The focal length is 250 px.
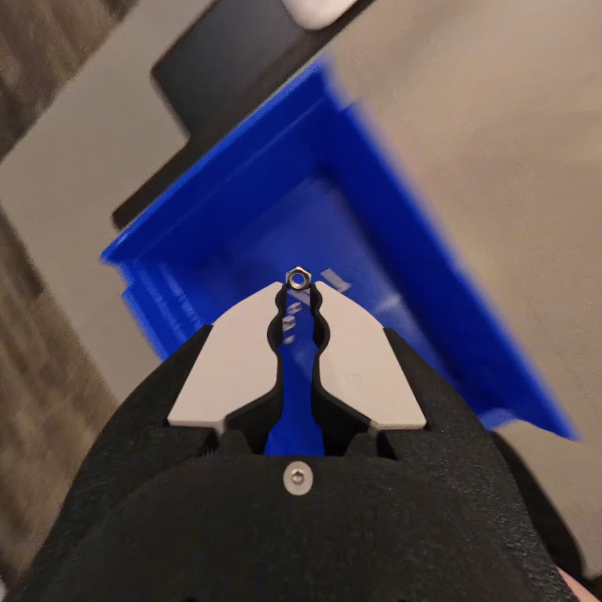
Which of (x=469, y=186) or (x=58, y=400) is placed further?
(x=58, y=400)

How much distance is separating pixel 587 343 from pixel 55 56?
2.02m

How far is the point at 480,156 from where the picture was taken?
232 mm

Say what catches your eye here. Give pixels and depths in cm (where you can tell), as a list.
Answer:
- blue bin [247,208]: 25.3 cm
- small silver hex nut [298,278]

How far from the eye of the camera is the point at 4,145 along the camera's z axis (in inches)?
49.59

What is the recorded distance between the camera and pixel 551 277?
230 millimetres

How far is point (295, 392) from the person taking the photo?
0.935 ft

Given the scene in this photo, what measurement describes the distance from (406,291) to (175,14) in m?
0.39

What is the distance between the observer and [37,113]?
120.1 centimetres

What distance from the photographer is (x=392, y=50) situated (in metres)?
0.24

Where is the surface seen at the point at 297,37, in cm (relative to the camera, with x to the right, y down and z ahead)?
(-0.4, -26.3, 25.2)

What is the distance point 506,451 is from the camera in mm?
243

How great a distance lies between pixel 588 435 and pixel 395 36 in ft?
1.35

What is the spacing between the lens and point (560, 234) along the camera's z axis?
22.5 centimetres

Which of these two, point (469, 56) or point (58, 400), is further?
point (58, 400)

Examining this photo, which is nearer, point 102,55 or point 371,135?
point 371,135

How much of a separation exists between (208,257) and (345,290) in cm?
16.2

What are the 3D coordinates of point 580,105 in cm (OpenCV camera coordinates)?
(23.6, -16.6, 21.3)
